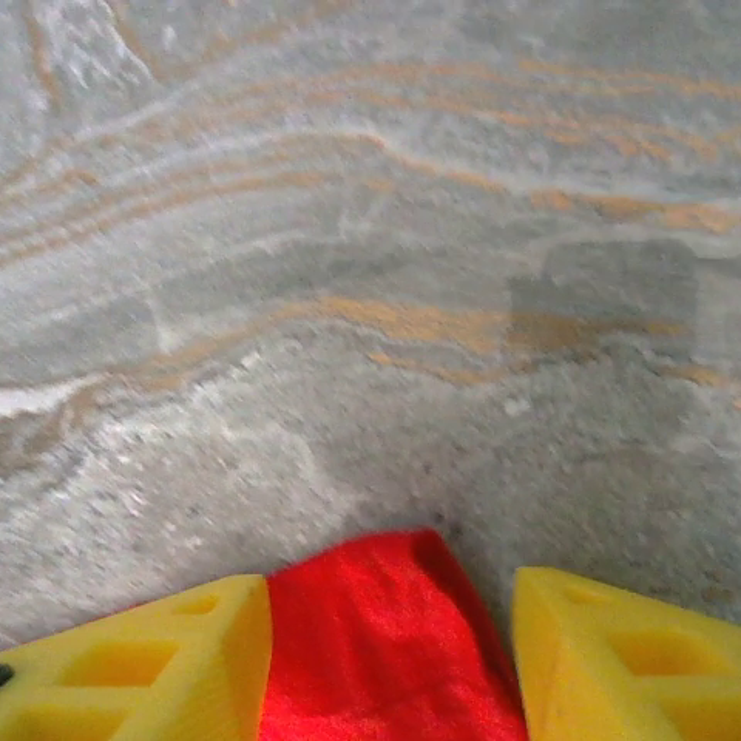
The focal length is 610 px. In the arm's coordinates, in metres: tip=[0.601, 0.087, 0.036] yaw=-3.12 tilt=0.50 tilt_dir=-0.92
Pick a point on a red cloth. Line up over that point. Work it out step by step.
Red cloth: at (388, 652)
Spot straight below the gripper: (410, 574)
Offset right in the picture ≈ -0.004 m
Offset up in the picture ≈ -0.015 m
Picture right, in the arm's axes = (cos(yaw), sin(yaw)) = (cos(-3.12), sin(-3.12)) = (-1.000, -0.022)
Picture up, in the arm's axes = (-sin(yaw), cos(yaw)) = (0.022, -1.000)
Move = offset right × picture right + offset up × picture up = -0.004 × (-1.000, -0.022) + (-0.015) × (0.022, -1.000) = (0.004, 0.015) m
Target = tip + move = (0.601, 0.087) + (0.004, 0.015) = (0.605, 0.102) m
Length of the move = √(0.004² + 0.015²) = 0.016 m
Already lined up (within 0.02 m)? 0.016 < 0.02, so yes
